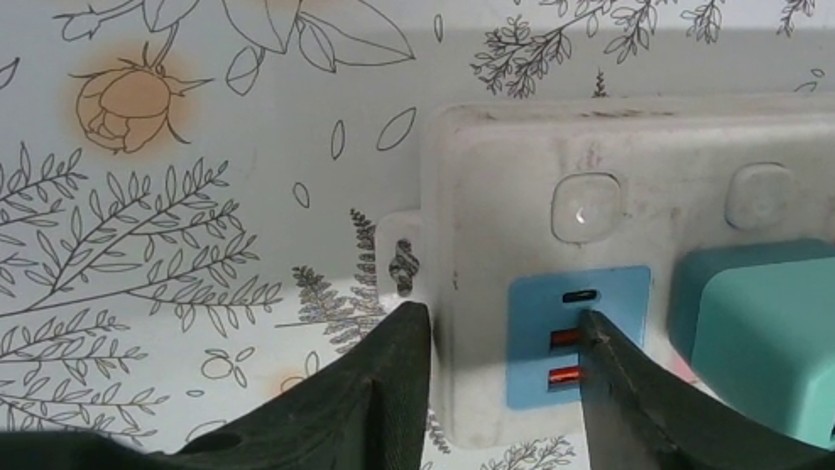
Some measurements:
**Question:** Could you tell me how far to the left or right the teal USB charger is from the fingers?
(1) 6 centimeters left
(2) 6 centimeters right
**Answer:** (2)

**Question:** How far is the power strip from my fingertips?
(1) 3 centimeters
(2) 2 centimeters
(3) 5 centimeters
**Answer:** (1)

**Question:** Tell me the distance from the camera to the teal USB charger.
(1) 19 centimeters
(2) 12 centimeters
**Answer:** (2)

